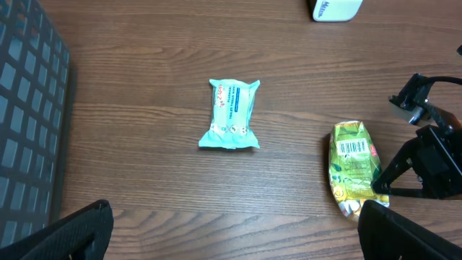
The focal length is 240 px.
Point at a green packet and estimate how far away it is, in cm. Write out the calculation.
Pixel: (355, 168)
Edge pixels: (329, 176), (380, 164)
Apparent size = sqrt((380 - 329)^2 + (176 - 164)^2) = 52 px
Real size: about 6.7 cm
Depth = focal length * real size / apparent size = 240 * 6.7 / 52 = 30.9 cm
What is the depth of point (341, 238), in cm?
31.4
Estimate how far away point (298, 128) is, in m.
0.38
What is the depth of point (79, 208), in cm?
31.8
